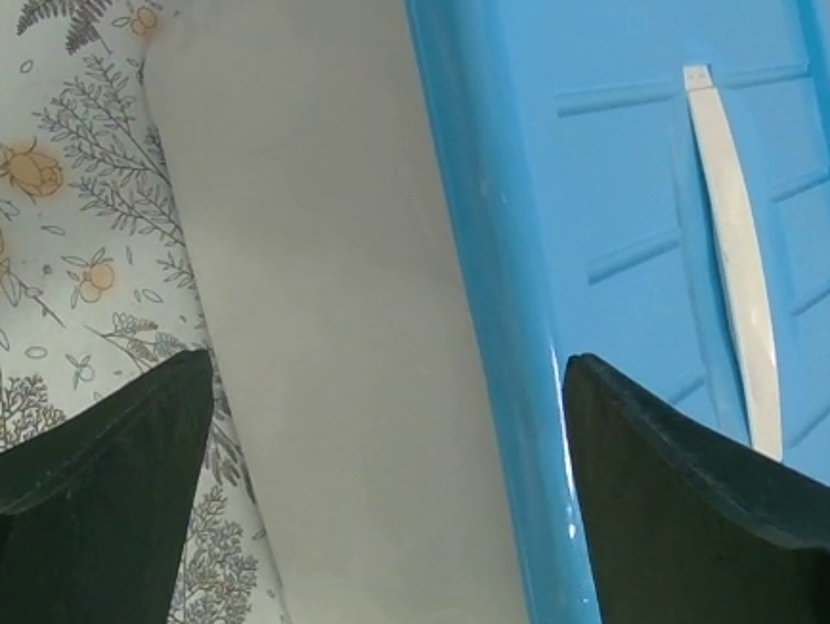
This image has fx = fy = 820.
> Still short of the lid @ 632,58 after the jaws advance 7 inches straight ahead?
Nope
> gripper has to go left to reach the lid @ 632,58?
Nope
